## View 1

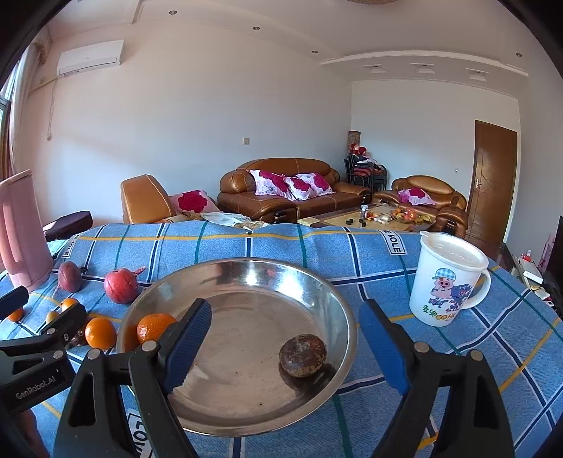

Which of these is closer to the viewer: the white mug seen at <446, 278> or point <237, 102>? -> white mug seen at <446, 278>
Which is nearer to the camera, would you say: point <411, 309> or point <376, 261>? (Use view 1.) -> point <411, 309>
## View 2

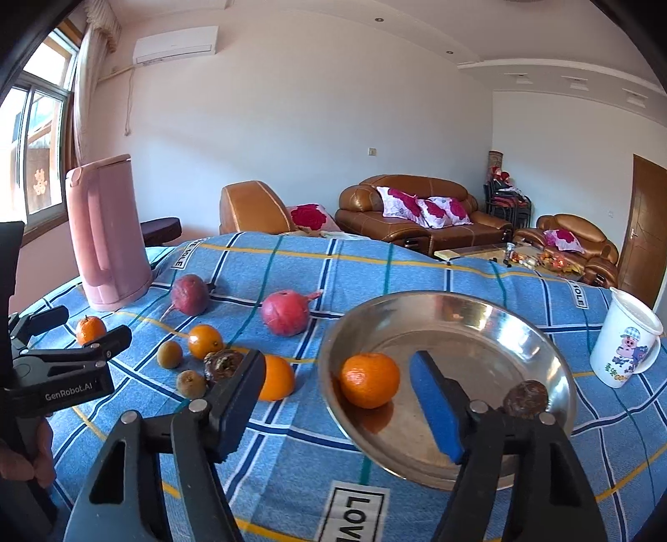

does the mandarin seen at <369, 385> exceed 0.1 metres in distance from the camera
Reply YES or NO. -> YES
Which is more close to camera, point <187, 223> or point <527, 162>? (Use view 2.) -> point <187, 223>
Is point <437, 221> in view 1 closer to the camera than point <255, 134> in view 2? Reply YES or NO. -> NO
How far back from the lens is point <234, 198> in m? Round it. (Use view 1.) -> 2.3
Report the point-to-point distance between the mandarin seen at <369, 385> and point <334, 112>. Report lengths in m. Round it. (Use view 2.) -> 2.8
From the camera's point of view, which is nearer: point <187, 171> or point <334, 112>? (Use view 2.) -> point <187, 171>
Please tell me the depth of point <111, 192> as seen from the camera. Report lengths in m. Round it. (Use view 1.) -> 1.7
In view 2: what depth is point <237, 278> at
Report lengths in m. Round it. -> 0.3
